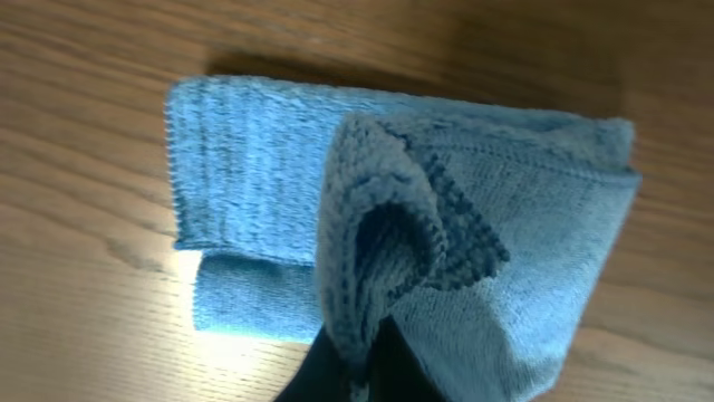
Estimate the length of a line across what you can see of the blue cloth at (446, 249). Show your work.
True size ≈ 16.8 cm
Endpoints: (177, 218), (601, 267)
Apparent size = sqrt((601 - 177)^2 + (267 - 218)^2) = 427 px
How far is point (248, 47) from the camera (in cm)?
14.4
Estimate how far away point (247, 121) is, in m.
0.13
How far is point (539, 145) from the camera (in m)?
0.12
